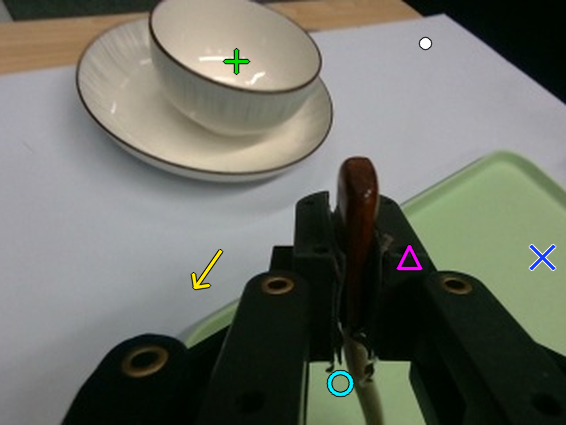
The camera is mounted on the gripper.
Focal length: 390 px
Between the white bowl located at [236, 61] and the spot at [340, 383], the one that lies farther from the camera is the white bowl located at [236, 61].
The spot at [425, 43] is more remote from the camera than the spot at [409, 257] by 418 millimetres.
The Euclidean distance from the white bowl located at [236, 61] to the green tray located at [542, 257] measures 294 millimetres.
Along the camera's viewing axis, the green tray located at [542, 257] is 304 millimetres out.
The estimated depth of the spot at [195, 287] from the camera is 223 millimetres.
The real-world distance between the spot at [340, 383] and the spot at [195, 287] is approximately 96 millimetres.
